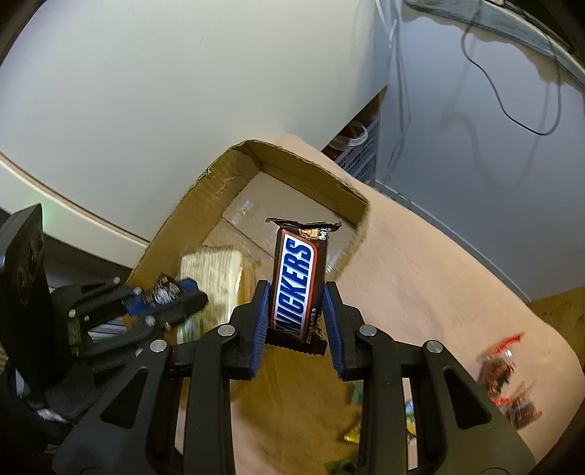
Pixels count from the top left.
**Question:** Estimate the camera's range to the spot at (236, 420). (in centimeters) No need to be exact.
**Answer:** 18 centimeters

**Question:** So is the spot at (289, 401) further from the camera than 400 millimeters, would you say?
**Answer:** no

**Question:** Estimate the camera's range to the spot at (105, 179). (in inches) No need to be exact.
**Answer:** 6 inches

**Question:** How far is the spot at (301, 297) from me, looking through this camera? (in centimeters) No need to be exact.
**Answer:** 10 centimeters

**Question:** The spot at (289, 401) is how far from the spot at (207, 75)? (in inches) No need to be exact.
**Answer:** 14 inches

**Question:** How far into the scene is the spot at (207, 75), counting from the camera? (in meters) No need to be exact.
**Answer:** 0.18 meters

